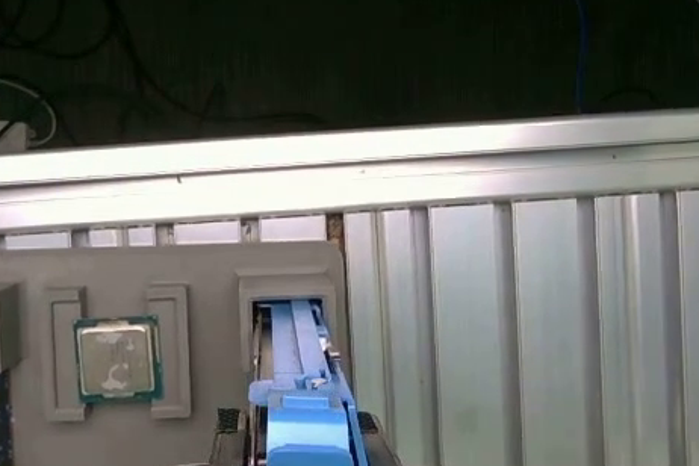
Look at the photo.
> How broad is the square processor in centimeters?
3.5 centimeters
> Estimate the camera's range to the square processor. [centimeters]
26.2 centimeters
